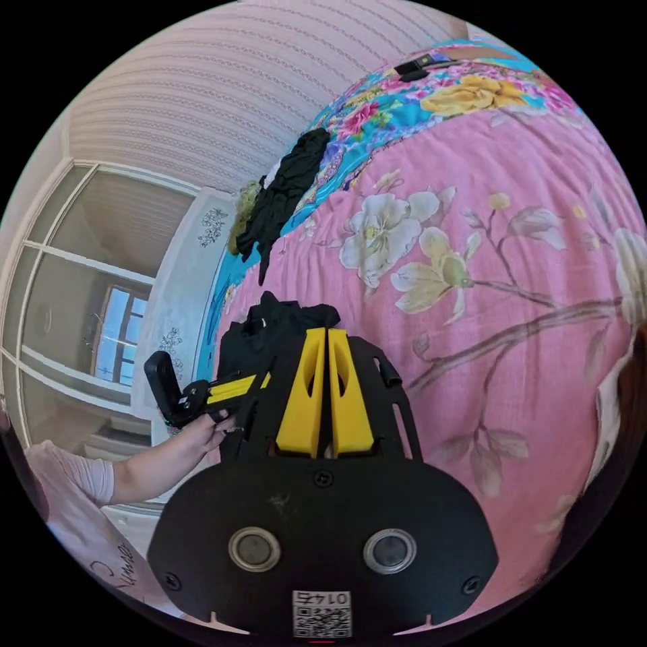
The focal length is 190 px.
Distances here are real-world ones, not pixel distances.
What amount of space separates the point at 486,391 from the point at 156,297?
58.74 inches

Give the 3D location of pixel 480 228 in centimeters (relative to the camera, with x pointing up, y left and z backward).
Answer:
(7.1, -11.0, -9.4)

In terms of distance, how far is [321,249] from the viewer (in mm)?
253

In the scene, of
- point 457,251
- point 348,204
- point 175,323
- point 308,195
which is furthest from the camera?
point 175,323

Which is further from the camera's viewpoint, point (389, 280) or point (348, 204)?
point (348, 204)

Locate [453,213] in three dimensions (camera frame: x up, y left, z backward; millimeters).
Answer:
(90, -101, -110)

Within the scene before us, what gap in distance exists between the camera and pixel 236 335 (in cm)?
41.8

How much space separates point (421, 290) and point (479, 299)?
0.043 m

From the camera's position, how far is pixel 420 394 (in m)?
0.116

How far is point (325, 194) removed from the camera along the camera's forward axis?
12.25 inches

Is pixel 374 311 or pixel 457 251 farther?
pixel 374 311

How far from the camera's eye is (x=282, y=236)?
0.394 meters

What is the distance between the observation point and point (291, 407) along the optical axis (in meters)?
0.071

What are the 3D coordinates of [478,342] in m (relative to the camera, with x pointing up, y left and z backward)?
(-0.008, -0.094, -0.092)

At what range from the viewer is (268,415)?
0.067m

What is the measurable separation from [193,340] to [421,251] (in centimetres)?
131.6

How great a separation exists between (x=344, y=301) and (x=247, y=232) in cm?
64.1

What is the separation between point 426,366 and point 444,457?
64 mm

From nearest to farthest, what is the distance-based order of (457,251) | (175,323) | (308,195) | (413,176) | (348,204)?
(457,251) → (413,176) → (348,204) → (308,195) → (175,323)

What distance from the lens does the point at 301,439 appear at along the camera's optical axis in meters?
0.060

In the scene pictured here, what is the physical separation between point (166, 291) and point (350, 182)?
51.12 inches

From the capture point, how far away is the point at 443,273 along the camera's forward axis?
0.114 meters

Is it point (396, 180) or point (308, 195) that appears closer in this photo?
point (396, 180)
